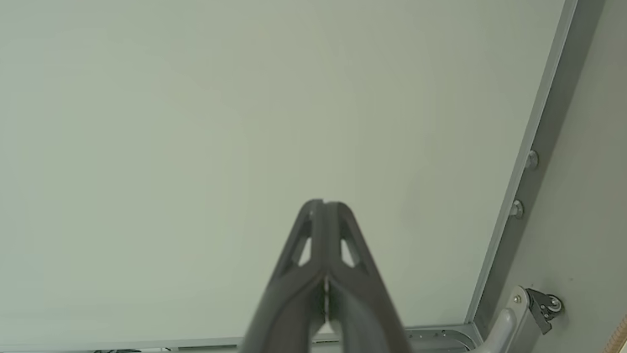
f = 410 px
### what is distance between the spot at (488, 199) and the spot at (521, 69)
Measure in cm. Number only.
25

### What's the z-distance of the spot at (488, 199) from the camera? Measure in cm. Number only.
78

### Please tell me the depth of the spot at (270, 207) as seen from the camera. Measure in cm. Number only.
74

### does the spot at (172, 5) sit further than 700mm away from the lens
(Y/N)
N

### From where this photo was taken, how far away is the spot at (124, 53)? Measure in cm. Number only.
59

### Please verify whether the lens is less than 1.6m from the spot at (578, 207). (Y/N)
Y

